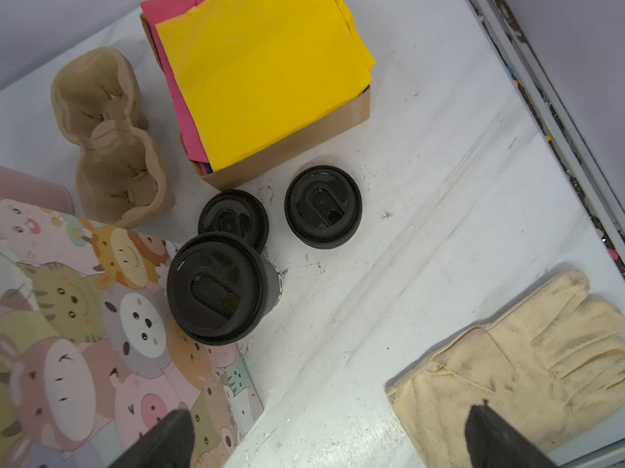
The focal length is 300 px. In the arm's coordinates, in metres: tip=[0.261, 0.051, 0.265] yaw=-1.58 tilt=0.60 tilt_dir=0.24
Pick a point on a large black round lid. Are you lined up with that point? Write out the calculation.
Large black round lid: pixel (324, 206)
Where the gripper would land if it went straight down: (359, 325)
Gap right in the picture ≈ -0.035 m
Gap up in the picture ≈ 0.125 m
Picture right, in the arm's axes = (cos(yaw), sin(yaw)) = (cos(-1.58), sin(-1.58)) = (-0.009, -1.000)
Picture up, in the arm's axes = (-sin(yaw), cos(yaw)) = (1.000, -0.009)
Move = gap right × picture right + gap up × picture up = -0.035 × (-0.009, -1.000) + 0.125 × (1.000, -0.009) = (0.125, 0.034) m
Goal = tip + move = (0.261, 0.051) + (0.125, 0.034) = (0.386, 0.085) m
Length of the move = √(0.125² + 0.034²) = 0.130 m
Lined up (within 0.02 m)? 0.130 ≥ 0.02, so no
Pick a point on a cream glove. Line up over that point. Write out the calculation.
Cream glove: pixel (546, 362)
Where the gripper would land if it went straight down: (359, 325)
Gap right in the picture ≈ 0.192 m
Gap up in the picture ≈ -0.033 m
Picture right, in the arm's axes = (cos(yaw), sin(yaw)) = (cos(-1.58), sin(-1.58)) = (-0.009, -1.000)
Picture up, in the arm's axes = (-sin(yaw), cos(yaw)) = (1.000, -0.009)
Move = gap right × picture right + gap up × picture up = 0.192 × (-0.009, -1.000) + (-0.033) × (1.000, -0.009) = (-0.035, -0.192) m
Goal = tip + move = (0.261, 0.051) + (-0.035, -0.192) = (0.226, -0.141) m
Length of the move = √((-0.035)² + (-0.192)²) = 0.195 m
Lined up before moving (within 0.02 m)? 0.195 ≥ 0.02, so no
